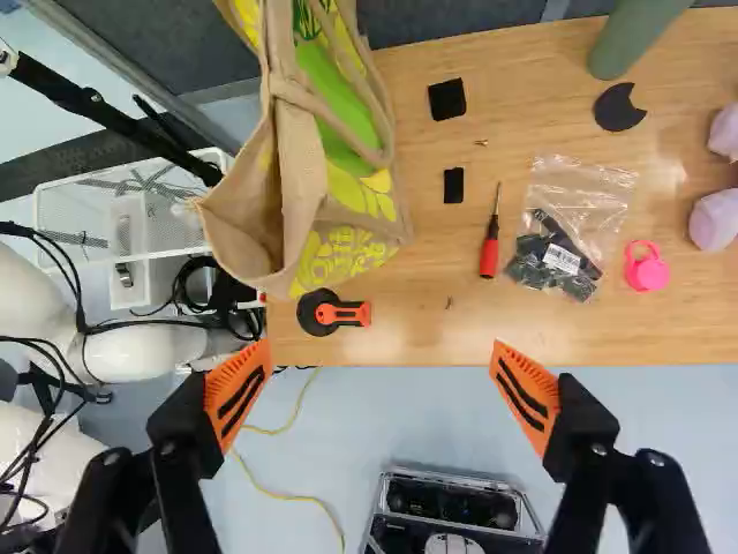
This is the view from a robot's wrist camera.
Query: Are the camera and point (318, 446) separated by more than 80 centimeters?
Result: yes
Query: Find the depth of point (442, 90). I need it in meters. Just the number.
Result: 0.485
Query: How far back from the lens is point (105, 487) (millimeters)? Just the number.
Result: 93
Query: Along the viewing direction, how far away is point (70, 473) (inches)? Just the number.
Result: 14.0
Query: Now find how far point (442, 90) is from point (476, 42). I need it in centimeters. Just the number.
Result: 10.9
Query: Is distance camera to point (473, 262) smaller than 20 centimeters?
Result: no
